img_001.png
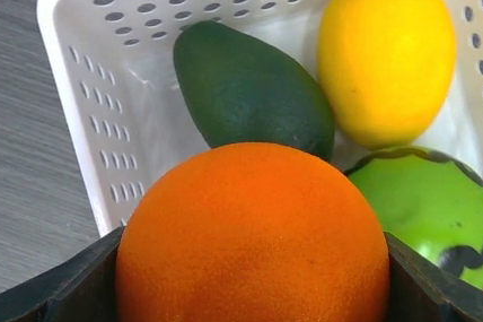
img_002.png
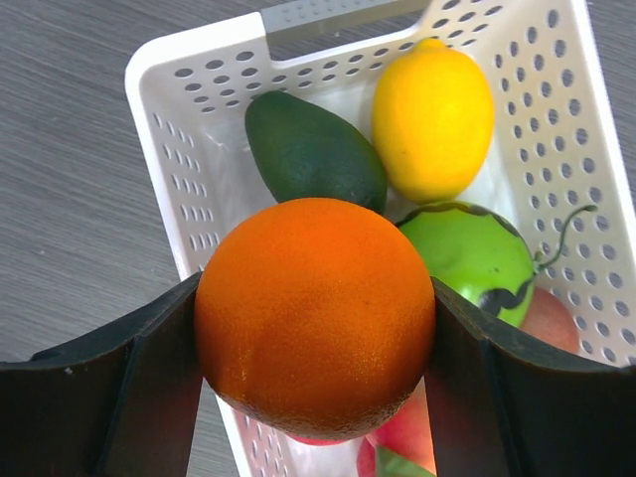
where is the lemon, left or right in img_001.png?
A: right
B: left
A
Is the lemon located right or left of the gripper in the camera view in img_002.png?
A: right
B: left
A
